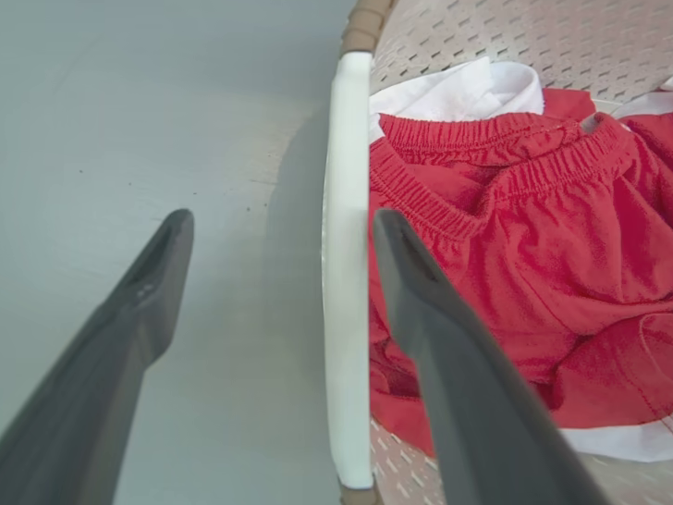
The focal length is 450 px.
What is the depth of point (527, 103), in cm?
23.8
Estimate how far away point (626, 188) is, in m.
0.23
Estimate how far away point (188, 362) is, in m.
0.26
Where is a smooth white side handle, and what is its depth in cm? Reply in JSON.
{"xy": [345, 179], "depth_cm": 12.2}
